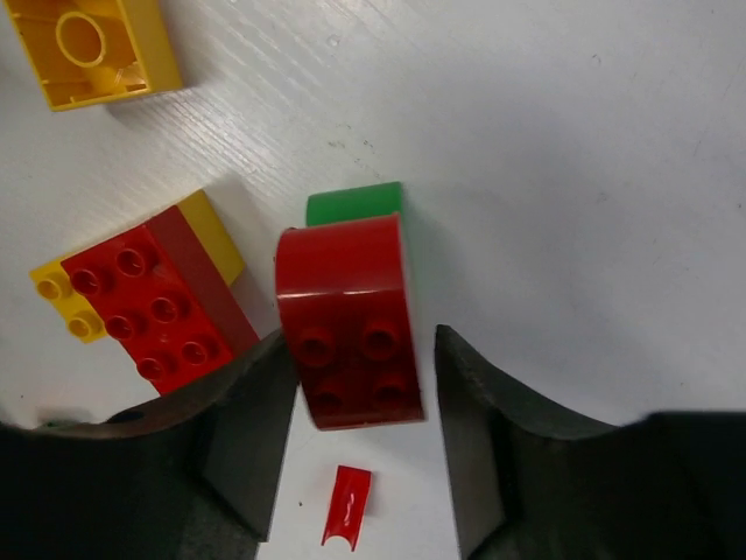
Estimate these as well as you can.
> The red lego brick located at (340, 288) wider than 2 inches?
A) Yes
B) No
B
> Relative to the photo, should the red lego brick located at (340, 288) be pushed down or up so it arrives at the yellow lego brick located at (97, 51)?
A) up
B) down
A
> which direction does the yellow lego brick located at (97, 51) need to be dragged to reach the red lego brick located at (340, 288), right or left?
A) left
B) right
B
